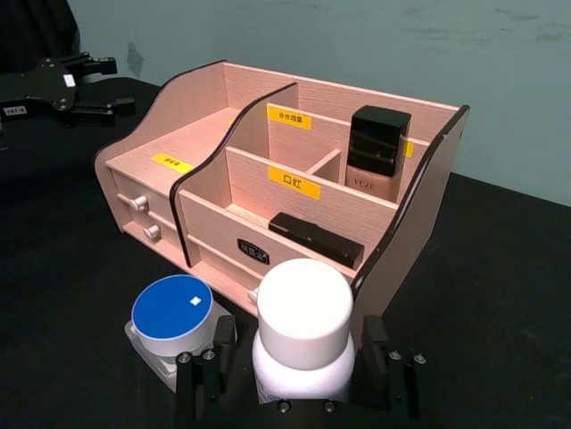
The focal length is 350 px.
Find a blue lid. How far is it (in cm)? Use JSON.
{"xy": [175, 304], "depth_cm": 23.4}
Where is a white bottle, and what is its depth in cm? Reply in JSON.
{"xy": [304, 349], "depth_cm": 12.0}
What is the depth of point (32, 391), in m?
0.25
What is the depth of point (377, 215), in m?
0.24
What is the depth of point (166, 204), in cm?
30.2
